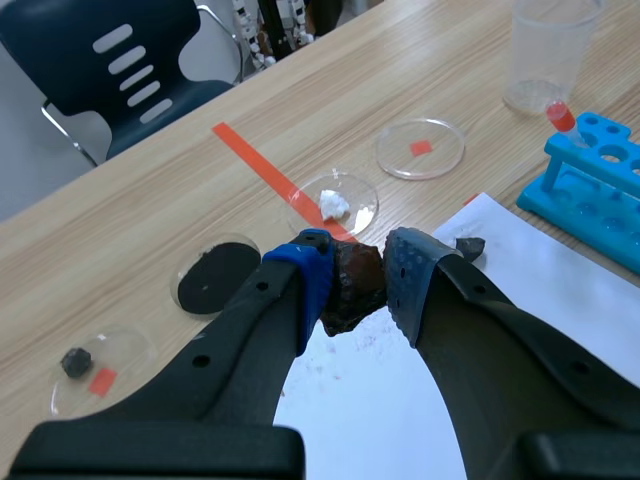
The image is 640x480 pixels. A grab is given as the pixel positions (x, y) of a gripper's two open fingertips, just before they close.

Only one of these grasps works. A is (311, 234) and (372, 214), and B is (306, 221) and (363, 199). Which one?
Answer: B

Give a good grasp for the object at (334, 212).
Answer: [[310, 212], [358, 200]]

